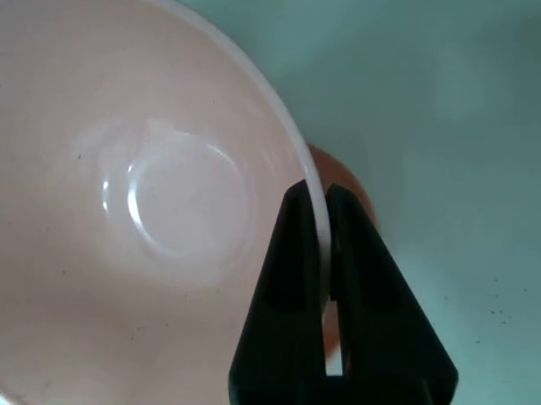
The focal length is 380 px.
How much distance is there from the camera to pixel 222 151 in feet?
0.516

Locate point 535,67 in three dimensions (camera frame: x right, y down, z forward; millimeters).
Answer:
(157, -80, 210)

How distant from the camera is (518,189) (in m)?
0.198

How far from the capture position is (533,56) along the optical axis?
0.214 metres

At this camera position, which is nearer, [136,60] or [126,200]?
[136,60]

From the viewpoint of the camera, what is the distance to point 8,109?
0.141 metres

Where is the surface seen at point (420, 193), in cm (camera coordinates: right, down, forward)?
(8.5, -0.5, 20.8)

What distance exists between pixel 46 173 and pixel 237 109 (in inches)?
3.46

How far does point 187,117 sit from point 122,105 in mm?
26

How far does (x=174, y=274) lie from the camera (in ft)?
0.570

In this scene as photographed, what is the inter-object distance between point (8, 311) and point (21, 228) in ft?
0.111

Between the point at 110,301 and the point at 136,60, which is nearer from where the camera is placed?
the point at 136,60

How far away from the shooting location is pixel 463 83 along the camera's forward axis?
0.721 feet

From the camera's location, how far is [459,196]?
0.662 ft

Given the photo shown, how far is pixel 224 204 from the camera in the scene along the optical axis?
164 mm

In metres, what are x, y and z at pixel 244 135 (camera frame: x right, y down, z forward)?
(-0.010, -0.025, 0.144)

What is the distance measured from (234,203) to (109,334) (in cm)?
8.0

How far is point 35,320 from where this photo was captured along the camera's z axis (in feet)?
0.525

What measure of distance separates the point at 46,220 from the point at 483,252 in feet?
0.715

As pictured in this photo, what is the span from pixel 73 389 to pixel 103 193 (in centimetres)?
8.1
